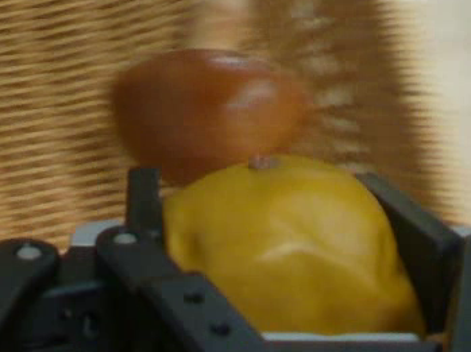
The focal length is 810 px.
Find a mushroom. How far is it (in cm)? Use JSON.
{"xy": [201, 108], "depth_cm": 29.0}
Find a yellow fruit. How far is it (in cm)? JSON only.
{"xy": [290, 236], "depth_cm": 14.6}
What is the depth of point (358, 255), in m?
0.146
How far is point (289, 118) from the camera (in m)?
0.299
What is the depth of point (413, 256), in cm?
15.1
